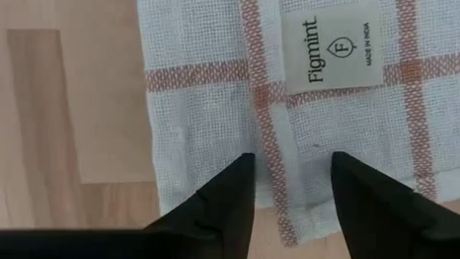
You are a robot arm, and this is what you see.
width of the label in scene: 3.2 cm
